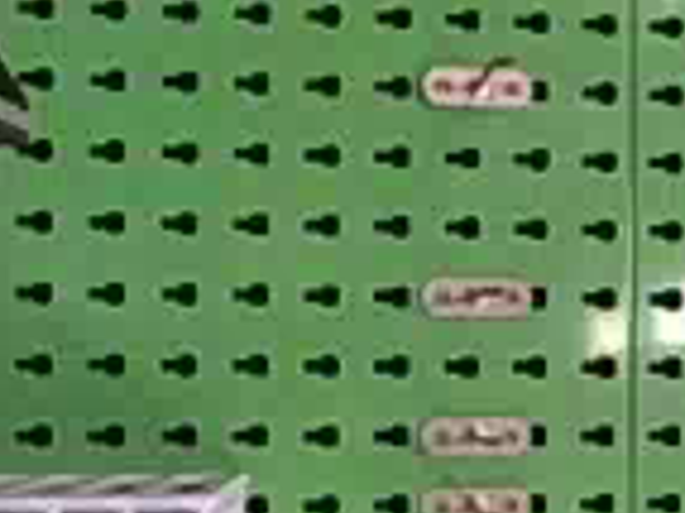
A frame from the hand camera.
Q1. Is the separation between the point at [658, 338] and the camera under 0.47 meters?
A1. no

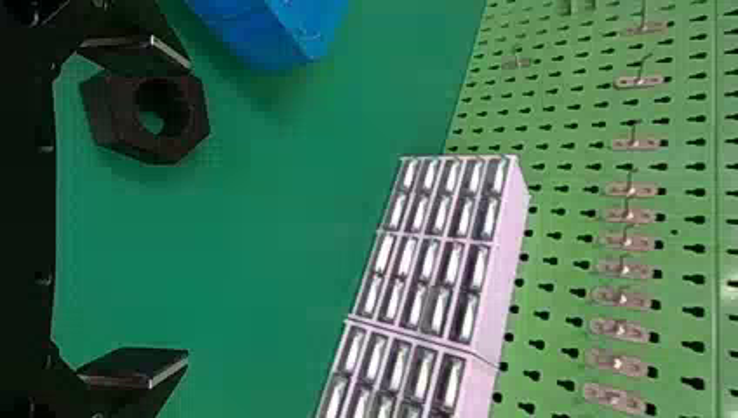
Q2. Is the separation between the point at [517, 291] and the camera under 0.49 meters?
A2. no

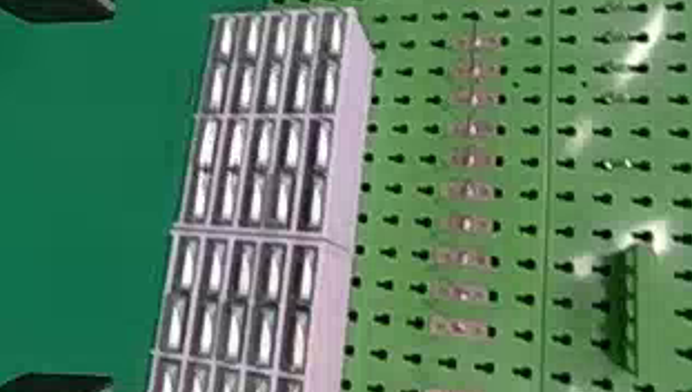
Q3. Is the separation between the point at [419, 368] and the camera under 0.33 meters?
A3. no

